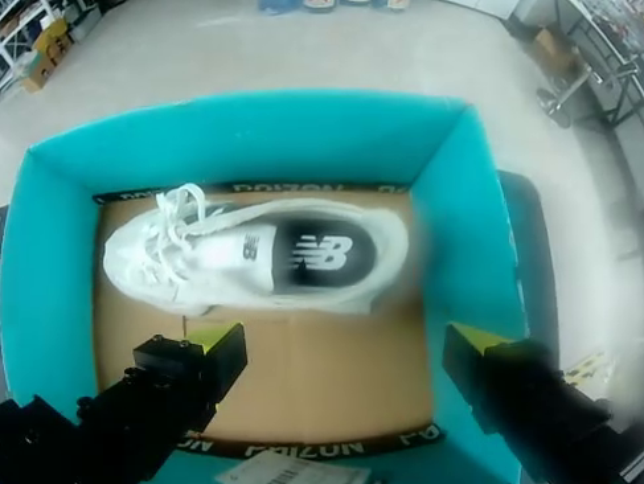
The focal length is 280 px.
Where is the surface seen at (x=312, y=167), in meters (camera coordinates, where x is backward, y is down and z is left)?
(-0.247, -0.067, 0.009)

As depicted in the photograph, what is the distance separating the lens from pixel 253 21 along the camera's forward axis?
140.3cm

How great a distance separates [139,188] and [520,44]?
2892mm

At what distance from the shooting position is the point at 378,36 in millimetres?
1394

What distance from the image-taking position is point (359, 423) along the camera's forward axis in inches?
9.54

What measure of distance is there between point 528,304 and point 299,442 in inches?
12.61

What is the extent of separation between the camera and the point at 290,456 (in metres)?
0.207

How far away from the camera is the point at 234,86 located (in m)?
1.259

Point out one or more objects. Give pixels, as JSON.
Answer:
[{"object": "low lace-up sneaker", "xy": [250, 255]}]

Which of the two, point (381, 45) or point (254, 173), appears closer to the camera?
point (254, 173)

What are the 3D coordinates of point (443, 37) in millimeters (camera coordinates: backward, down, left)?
(-1443, -1445, -832)

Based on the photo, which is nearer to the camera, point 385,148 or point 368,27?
point 385,148

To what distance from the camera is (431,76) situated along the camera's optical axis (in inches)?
52.32

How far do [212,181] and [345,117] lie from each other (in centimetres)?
15.6

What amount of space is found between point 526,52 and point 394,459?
2866 millimetres

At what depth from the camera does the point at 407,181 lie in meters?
0.277

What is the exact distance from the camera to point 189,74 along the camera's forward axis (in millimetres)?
1283

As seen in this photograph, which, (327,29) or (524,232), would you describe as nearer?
(524,232)
